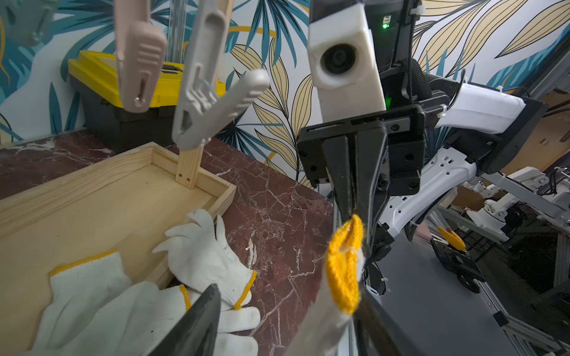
Is the clip near column 204, row 113 on the gripper's right or left side?
Left
To point directly at the clip near column 204, row 113, which way does the arm need to shift in the wrist camera view, upward or downward?
Up
What forward distance along the approach axis separates the fingertips from the clip near column 204, row 113?
Approx. 2.4 cm
